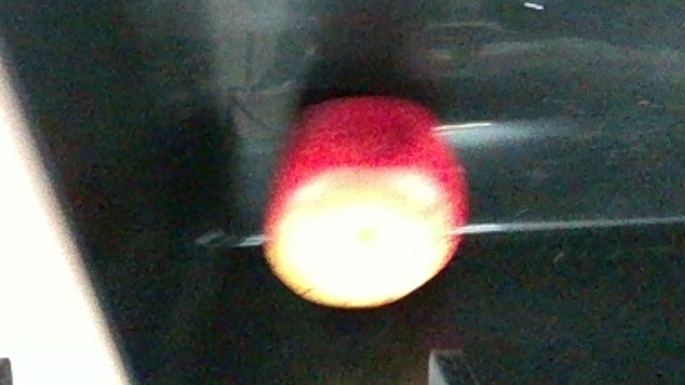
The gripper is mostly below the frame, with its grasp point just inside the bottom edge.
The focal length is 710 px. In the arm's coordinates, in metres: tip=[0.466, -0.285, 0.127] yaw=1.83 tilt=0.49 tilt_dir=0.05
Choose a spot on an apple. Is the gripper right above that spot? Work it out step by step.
Apple: at (367, 200)
Where the gripper would land: (281, 73)
Error right in the picture ≈ 0.034 m
Error up in the picture ≈ -0.014 m
Picture right, in the arm's axes = (cos(yaw), sin(yaw)) = (cos(1.83), sin(1.83)) = (-0.256, 0.967)
Picture up, in the arm's axes = (-sin(yaw), cos(yaw)) = (-0.967, -0.256)
Move = error right · picture right + error up · picture up = 0.034 · (-0.256, 0.967) + (-0.014) · (-0.967, -0.256) = (0.005, 0.036) m
Goal = tip + move = (0.466, -0.285) + (0.005, 0.036) = (0.471, -0.249) m
Distance to move = √(0.005² + 0.036²) = 0.036 m
Lined up (within 0.02 m)? 0.036 ≥ 0.02, so no
